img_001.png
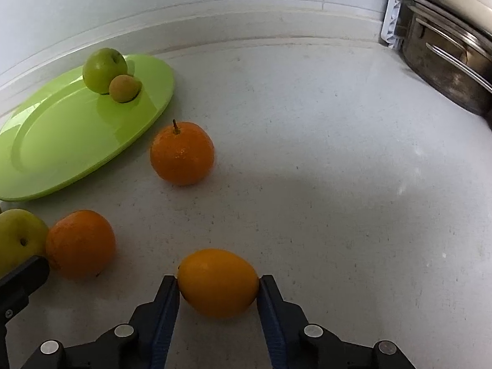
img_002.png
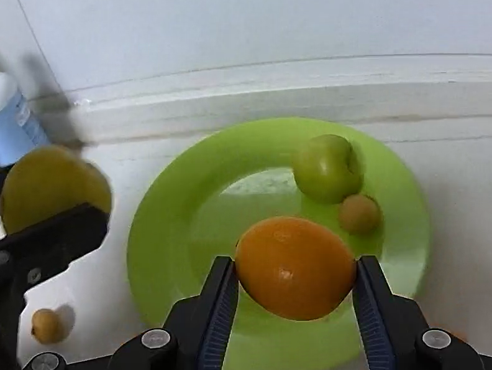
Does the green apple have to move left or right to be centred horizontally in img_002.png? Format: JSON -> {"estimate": "left"}
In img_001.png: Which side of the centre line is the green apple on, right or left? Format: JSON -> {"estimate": "left"}
